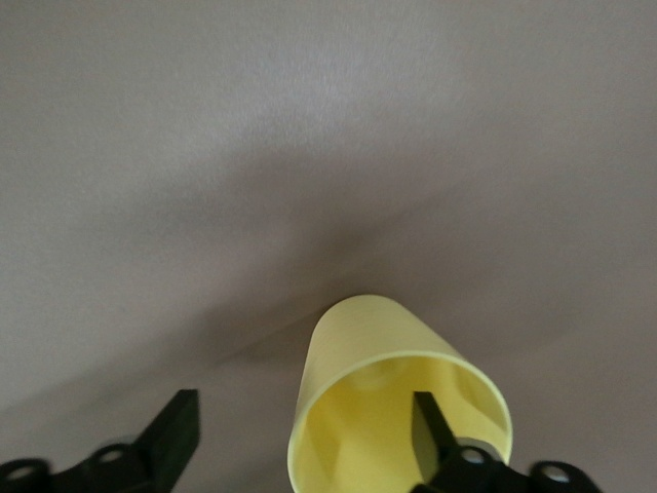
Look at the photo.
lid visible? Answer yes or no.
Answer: no
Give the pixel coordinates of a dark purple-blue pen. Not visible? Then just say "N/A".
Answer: N/A
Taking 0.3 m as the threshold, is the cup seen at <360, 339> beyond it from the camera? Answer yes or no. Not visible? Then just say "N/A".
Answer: no
